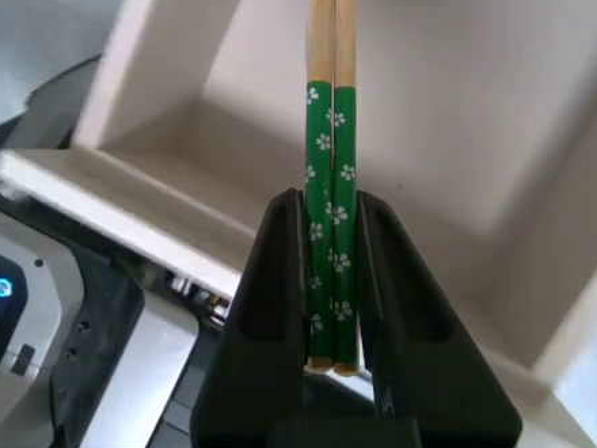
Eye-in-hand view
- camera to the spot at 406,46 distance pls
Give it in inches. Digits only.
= 14.4
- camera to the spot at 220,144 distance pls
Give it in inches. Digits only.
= 16.5
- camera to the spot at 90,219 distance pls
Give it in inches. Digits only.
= 9.7
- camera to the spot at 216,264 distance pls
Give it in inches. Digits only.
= 9.3
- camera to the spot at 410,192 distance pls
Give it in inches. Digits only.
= 15.4
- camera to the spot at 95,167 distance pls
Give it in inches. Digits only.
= 10.8
